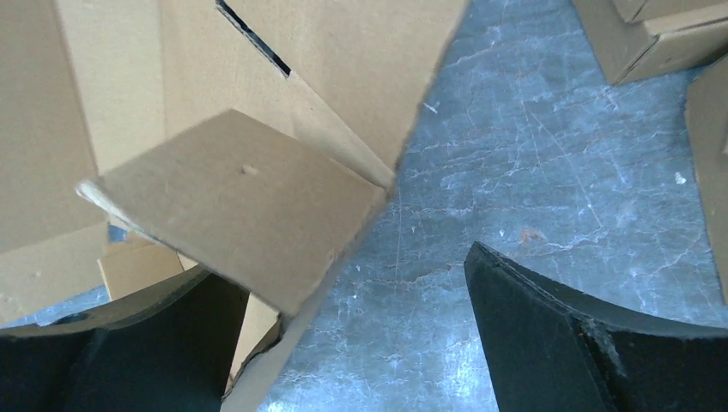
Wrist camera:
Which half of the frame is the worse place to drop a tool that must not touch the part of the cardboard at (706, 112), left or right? Right
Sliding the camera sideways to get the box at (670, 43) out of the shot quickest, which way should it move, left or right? Left
